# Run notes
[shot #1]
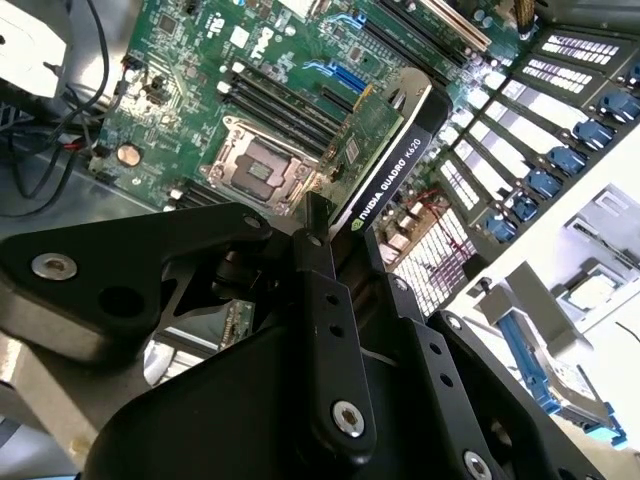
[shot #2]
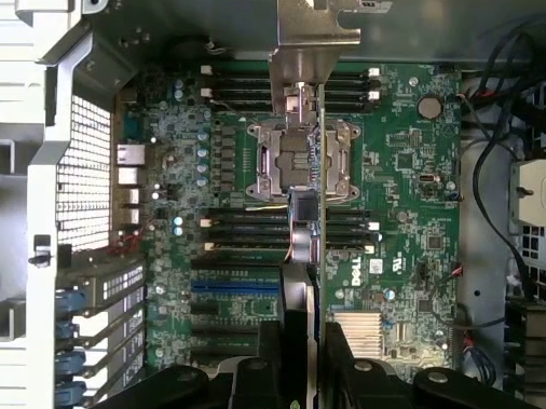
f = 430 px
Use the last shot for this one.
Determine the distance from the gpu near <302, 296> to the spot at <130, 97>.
279 millimetres
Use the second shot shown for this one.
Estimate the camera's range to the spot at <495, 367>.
387 millimetres
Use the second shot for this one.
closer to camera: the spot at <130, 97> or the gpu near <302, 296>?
the gpu near <302, 296>
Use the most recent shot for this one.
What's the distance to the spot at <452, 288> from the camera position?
389 millimetres
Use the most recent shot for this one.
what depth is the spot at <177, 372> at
108 millimetres
